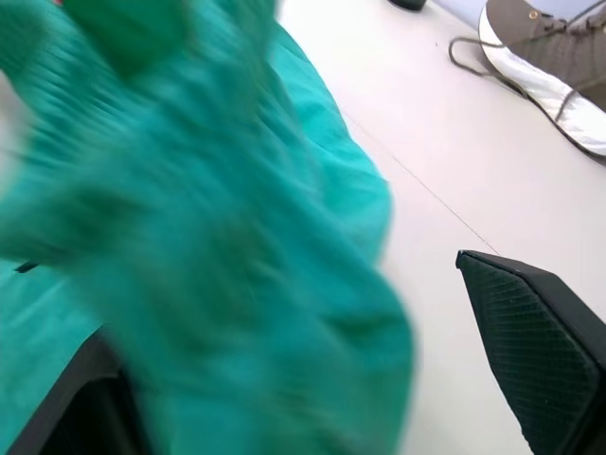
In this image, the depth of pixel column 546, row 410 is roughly 0.067 meters.
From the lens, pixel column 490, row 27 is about 0.487 meters away.
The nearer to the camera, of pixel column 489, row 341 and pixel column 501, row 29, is pixel column 489, row 341.
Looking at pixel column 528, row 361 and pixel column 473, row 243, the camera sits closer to pixel column 528, row 361.
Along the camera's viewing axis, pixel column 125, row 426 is 0.068 meters out.
